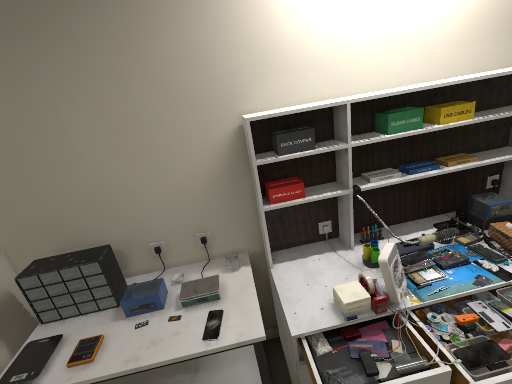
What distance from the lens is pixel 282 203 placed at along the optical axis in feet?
4.80

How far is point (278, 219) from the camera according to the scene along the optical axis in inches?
65.74

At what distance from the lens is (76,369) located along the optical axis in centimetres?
112.0

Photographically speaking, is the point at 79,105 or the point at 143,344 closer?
the point at 143,344

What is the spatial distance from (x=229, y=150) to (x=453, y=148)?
139.5 centimetres

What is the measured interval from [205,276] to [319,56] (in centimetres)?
135.9

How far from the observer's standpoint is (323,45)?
4.535 feet

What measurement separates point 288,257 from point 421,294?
0.71 meters

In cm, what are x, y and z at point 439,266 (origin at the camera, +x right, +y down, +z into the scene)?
(94.1, 38.2, 137.5)

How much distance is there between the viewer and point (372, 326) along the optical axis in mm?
1236

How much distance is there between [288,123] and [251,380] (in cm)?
144.1

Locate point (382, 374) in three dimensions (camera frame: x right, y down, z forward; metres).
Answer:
(0.489, 0.706, 1.037)

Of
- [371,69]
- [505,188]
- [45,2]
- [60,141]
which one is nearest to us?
[45,2]

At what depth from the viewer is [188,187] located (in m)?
1.54

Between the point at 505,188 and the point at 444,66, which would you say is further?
the point at 505,188

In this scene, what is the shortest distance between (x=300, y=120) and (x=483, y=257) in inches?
46.68

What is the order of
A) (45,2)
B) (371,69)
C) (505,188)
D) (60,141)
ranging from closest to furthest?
(45,2)
(60,141)
(371,69)
(505,188)

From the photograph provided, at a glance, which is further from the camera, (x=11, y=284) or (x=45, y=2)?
(x=11, y=284)

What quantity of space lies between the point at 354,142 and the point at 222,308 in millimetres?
1073

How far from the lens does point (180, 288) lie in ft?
4.90

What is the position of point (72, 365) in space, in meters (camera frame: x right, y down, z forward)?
(-0.772, 0.730, 1.128)

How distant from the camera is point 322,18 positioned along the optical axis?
1339 mm

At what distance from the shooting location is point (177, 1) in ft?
4.03
